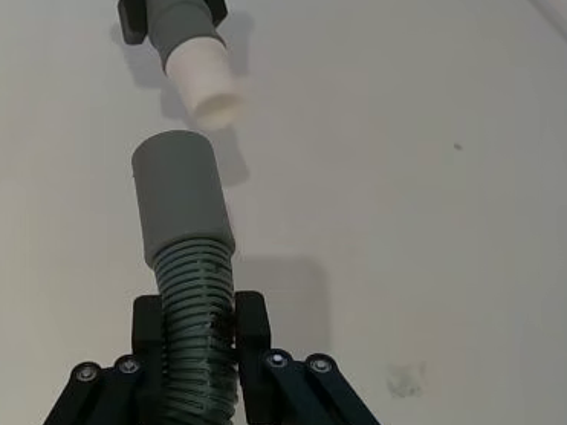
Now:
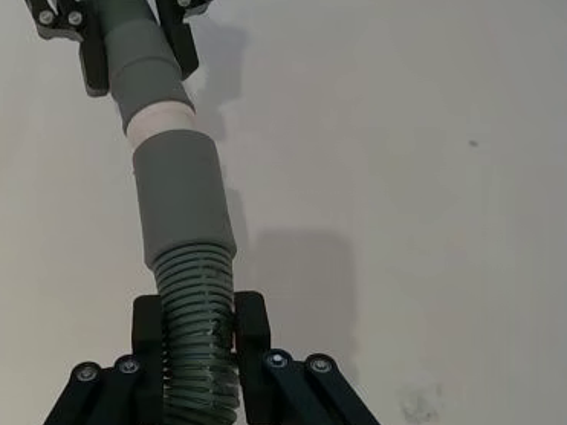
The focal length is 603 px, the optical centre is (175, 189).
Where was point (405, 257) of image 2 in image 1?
[393, 248]
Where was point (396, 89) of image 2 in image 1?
[387, 95]
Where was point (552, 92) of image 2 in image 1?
[532, 104]
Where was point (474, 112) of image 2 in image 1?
[459, 119]
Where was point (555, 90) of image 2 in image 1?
[535, 103]
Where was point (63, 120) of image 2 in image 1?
[74, 109]
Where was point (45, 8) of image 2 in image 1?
moved
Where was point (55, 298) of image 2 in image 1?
[66, 272]
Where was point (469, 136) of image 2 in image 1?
[455, 141]
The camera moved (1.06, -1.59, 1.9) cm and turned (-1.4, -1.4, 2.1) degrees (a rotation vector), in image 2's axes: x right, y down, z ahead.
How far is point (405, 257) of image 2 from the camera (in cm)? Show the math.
Same point in image 1: (393, 248)
Lens distortion: small
With the camera's turn undone = (393, 248) rotated by (1.4, 1.4, -2.1) degrees = (411, 225)
Parallax in y = 225 - 257 = -32 px
Pixels from centre = 225 - 189 = 36 px
Depth = (focal length * move down - pixels from centre * move ahead) / parallax = (603 * (-1.59) - 36 * 1.9) / (-32) = (-958.77 - 68.4) / (-32) = -1027.17 / (-32) = 32.1 cm
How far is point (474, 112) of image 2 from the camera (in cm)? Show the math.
Same point in image 1: (459, 119)
Lens distortion: small
With the camera's turn undone = (459, 119) rotated by (1.4, 1.4, -2.1) degrees = (475, 92)
Parallax in y = 92 - 112 = -20 px
Pixels from centre = 92 - 189 = -97 px
Depth = (focal length * move down - pixels from centre * move ahead) / parallax = (603 * (-1.59) - (-97) * 1.9) / (-20) = (-958.77 - (-184.3)) / (-20) = -774.47 / (-20) = 38.7 cm
